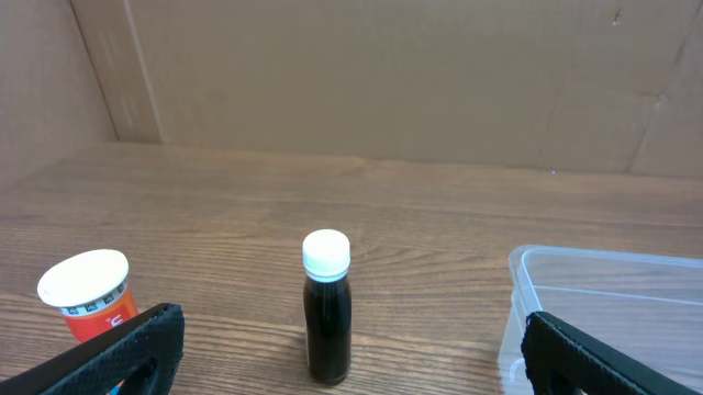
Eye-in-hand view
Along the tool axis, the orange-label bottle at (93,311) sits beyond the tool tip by 6.0 cm.
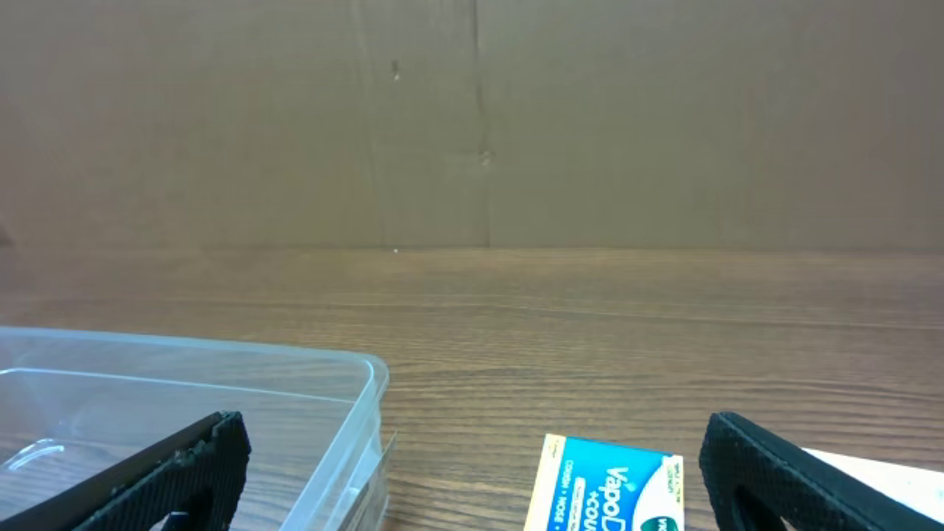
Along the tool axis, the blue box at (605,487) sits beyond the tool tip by 11.8 cm.
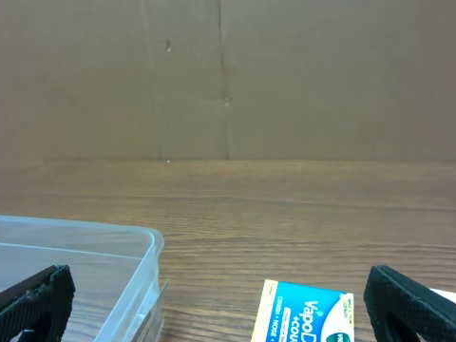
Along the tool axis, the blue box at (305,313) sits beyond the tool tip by 11.8 cm.
